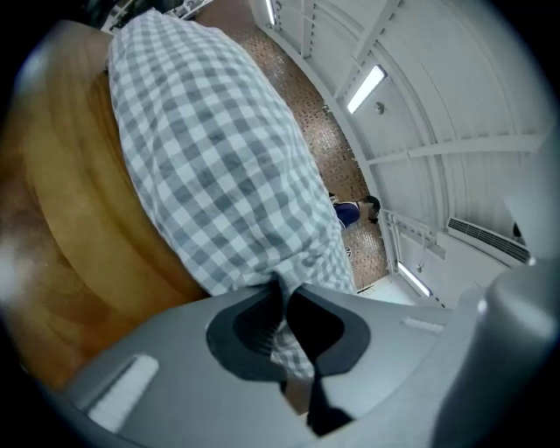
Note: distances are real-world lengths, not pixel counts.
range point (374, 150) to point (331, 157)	1.13 meters
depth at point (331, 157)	2.71 meters
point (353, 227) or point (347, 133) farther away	point (353, 227)
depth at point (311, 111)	2.44 meters
